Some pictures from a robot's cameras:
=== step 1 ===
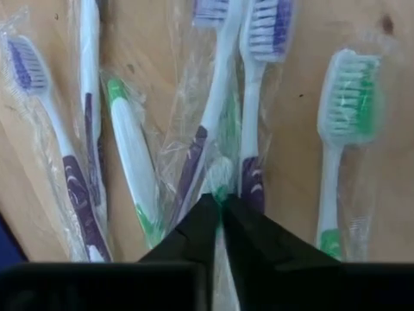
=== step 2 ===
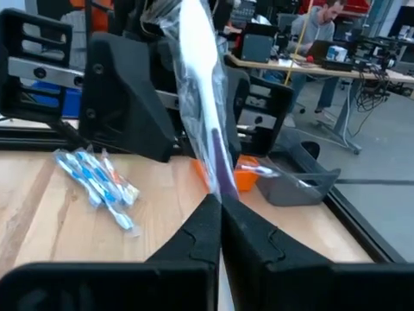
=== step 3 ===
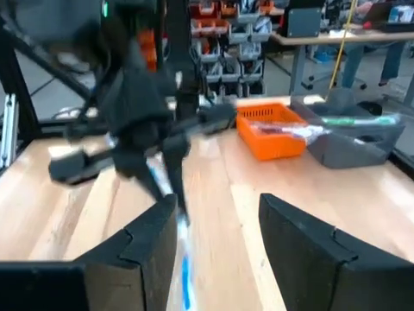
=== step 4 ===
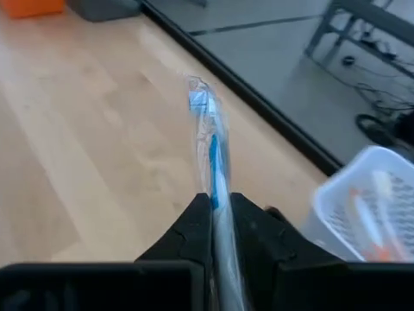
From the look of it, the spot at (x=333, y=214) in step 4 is 31.8 cm from the camera.
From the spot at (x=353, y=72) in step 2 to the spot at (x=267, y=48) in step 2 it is 84.4 cm.
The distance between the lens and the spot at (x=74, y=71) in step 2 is 15.4 cm.
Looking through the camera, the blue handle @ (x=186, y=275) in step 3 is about 32.1 cm away.
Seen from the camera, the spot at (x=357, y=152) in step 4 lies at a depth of 186.6 cm.
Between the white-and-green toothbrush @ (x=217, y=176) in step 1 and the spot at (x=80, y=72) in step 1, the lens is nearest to the white-and-green toothbrush @ (x=217, y=176) in step 1.
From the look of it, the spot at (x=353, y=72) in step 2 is 243.6 cm from the camera.
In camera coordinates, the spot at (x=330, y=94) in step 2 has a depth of 329.0 cm.
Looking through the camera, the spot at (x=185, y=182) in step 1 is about 11.9 cm away.
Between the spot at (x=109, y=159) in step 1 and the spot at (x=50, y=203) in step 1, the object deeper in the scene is the spot at (x=50, y=203) in step 1.
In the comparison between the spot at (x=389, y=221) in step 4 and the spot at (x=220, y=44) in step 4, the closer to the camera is the spot at (x=389, y=221) in step 4.
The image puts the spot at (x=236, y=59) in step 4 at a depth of 231.8 cm.
